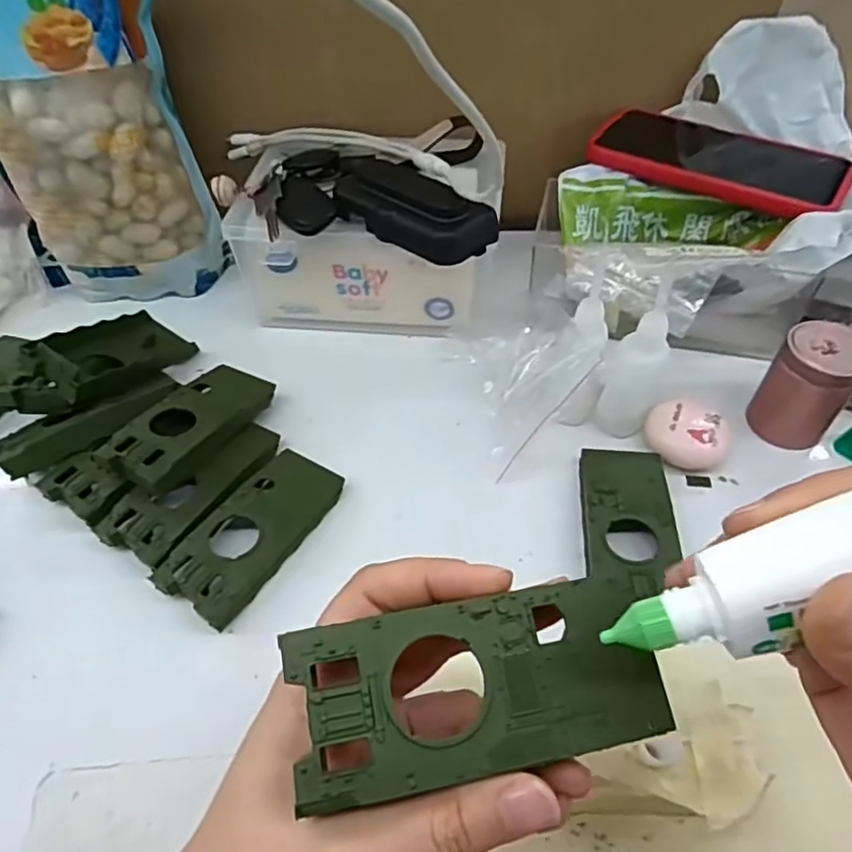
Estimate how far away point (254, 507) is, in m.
0.333
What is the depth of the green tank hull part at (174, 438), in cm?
37.4
